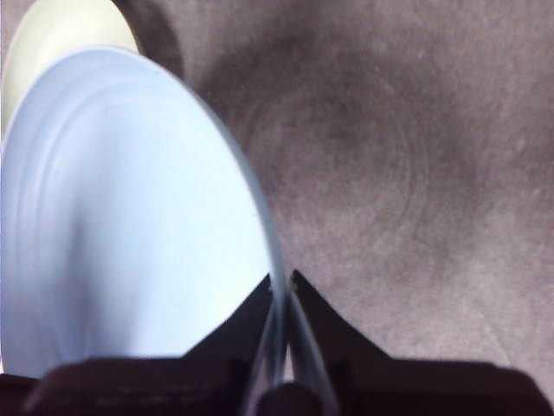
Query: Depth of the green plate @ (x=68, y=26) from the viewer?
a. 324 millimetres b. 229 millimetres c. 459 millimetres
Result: a. 324 millimetres
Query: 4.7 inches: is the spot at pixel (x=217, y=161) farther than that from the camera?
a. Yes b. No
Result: a. Yes
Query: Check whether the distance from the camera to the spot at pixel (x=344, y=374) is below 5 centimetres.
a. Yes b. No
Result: b. No
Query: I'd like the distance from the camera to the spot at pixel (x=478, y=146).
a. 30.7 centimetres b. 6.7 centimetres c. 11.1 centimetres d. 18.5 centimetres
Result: d. 18.5 centimetres
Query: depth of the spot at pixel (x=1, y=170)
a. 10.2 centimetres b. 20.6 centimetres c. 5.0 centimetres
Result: b. 20.6 centimetres
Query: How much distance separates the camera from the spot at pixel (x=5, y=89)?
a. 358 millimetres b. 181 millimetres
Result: a. 358 millimetres
